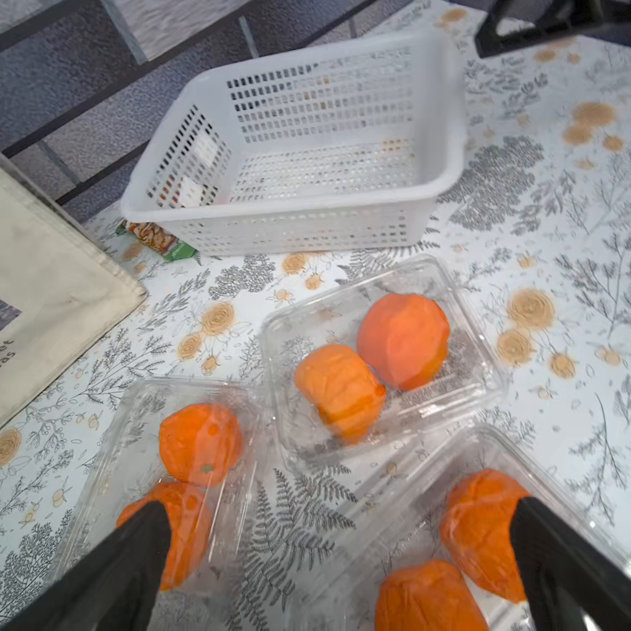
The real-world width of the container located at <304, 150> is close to 245 millimeters.
